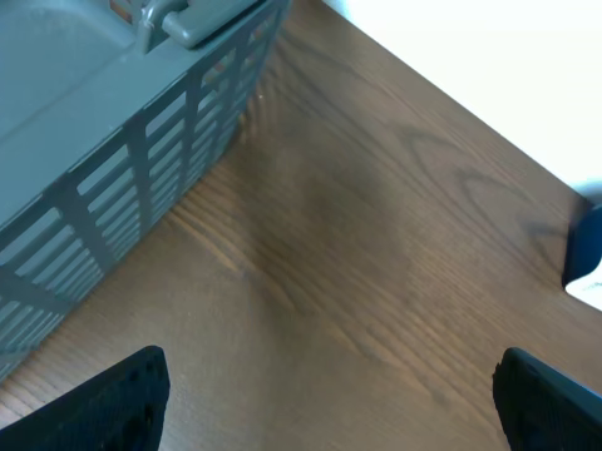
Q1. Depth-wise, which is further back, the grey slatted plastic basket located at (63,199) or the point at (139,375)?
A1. The grey slatted plastic basket located at (63,199) is the farther one.

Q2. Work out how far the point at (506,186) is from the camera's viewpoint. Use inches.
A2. I'd estimate 20 inches.

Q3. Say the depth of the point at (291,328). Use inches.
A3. The depth is 15 inches.

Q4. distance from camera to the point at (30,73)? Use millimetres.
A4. About 367 millimetres.

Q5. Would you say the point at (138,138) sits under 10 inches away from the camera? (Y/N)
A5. Y

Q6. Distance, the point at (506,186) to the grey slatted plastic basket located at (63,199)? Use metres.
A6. That's roughly 0.50 metres.

